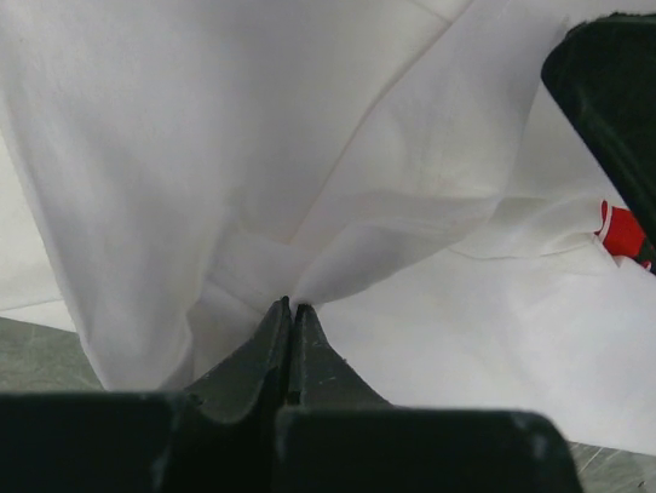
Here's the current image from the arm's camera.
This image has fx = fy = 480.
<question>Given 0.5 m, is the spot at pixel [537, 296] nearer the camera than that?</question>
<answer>yep</answer>
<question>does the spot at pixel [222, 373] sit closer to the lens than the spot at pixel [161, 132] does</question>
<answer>yep</answer>
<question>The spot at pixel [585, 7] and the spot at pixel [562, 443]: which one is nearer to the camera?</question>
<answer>Pretty sure it's the spot at pixel [562, 443].</answer>
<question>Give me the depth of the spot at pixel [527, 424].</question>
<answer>0.033 m or so.</answer>
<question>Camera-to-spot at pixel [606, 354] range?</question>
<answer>Maybe 0.279 m.</answer>
